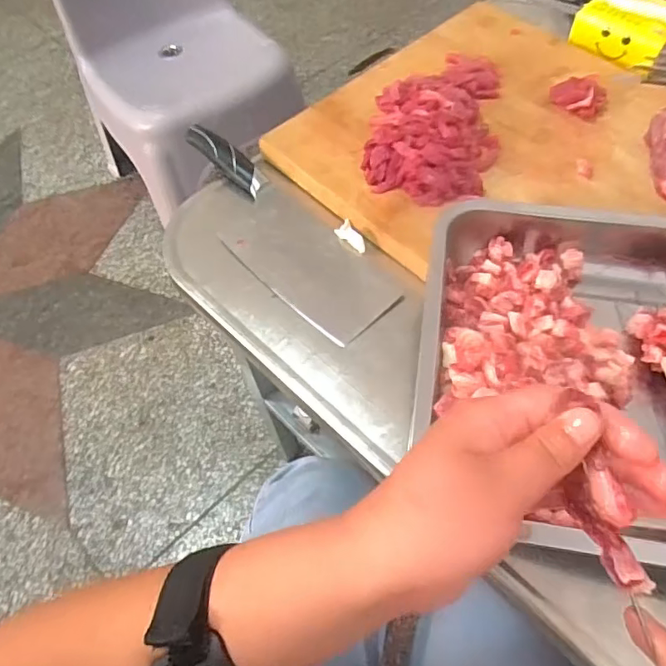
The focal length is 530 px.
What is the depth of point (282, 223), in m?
0.487
